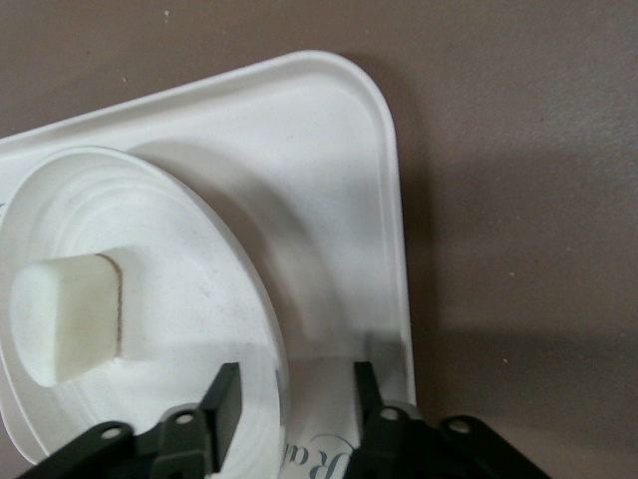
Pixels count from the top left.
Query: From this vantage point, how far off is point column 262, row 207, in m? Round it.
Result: about 0.17 m
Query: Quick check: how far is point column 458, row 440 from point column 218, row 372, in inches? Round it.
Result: about 3 in
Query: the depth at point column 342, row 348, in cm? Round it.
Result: about 17 cm
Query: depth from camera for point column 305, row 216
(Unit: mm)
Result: about 162 mm
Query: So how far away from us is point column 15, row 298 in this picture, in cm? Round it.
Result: about 18 cm
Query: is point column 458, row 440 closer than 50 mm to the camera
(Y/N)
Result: N
